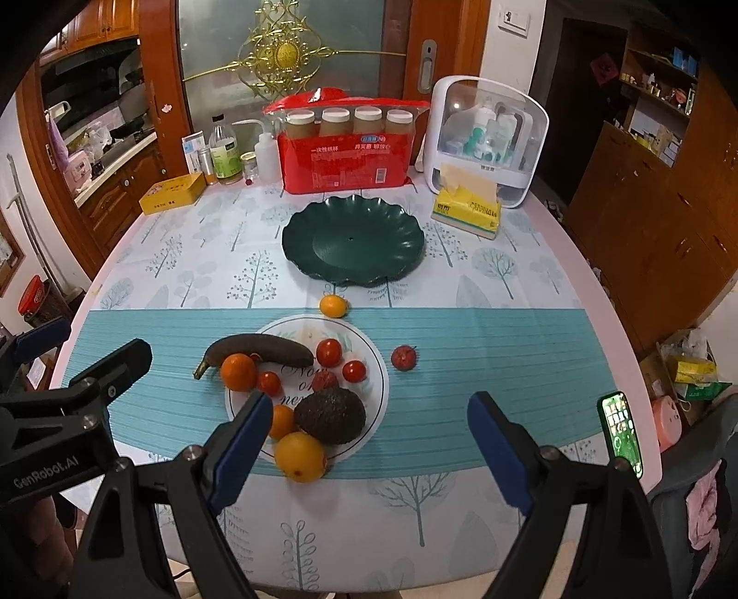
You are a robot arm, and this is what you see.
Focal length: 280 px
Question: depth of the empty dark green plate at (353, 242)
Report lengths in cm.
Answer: 47.2 cm

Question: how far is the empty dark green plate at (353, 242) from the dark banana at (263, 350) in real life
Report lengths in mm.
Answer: 248 mm

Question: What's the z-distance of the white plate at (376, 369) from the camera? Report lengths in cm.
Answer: 34.5 cm

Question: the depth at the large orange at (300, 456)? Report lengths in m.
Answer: 0.235 m

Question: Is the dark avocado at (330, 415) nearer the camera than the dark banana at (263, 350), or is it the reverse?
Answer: the dark avocado

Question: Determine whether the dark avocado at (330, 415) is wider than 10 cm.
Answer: no

